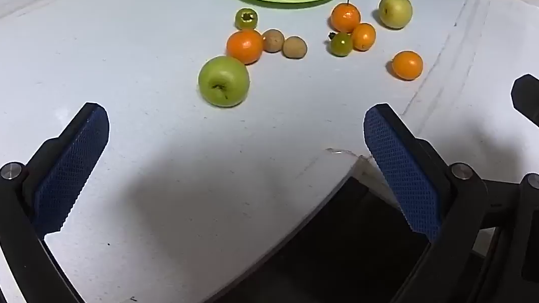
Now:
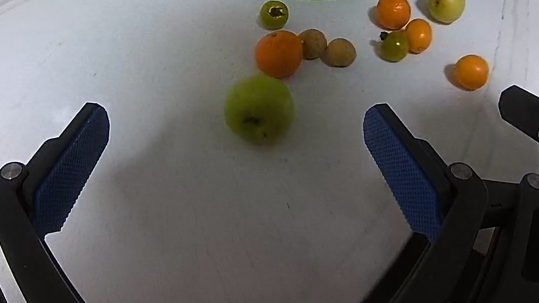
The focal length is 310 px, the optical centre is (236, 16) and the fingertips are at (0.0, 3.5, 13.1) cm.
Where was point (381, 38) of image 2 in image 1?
[329, 37]
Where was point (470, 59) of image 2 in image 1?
[406, 54]
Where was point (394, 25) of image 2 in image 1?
[345, 28]
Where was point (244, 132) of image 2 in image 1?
[210, 98]
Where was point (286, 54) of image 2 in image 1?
[249, 46]
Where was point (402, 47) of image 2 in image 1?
[347, 45]
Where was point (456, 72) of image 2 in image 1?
[393, 65]
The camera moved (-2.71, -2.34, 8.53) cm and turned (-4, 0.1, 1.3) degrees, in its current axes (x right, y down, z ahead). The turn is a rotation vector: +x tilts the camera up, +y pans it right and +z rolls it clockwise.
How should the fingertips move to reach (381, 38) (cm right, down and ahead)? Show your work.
Match in image 1: (329, 37)
Lens distortion: too large to triangulate
Depth ≈ 27.6 cm
Right of the camera ≈ 14.0 cm
Down from the camera ≈ 2.0 cm
Offset = (right, down, depth) − fingertips = (14.0, 2.0, 27.6) − (0.0, 3.5, 13.1) = (14.0, -1.5, 14.5) cm
Between the fingers? no
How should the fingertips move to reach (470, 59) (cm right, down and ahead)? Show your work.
Match in image 1: (406, 54)
Lens distortion: too large to triangulate
Depth ≈ 22.5 cm
Right of the camera ≈ 21.6 cm
Down from the camera ≈ 4.0 cm
Offset = (right, down, depth) − fingertips = (21.6, 4.0, 22.5) − (0.0, 3.5, 13.1) = (21.6, 0.5, 9.4) cm
Between the fingers? no
